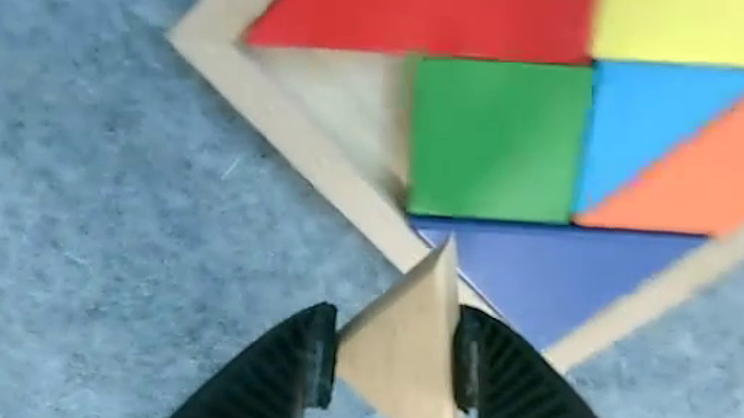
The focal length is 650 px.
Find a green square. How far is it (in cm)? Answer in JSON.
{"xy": [501, 137], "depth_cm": 13.5}
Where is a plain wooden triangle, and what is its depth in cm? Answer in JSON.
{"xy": [415, 382], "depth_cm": 11.9}
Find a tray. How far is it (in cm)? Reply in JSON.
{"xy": [276, 121], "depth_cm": 13.7}
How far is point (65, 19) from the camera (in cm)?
13.7
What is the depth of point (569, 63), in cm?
12.9
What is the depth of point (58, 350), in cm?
17.5
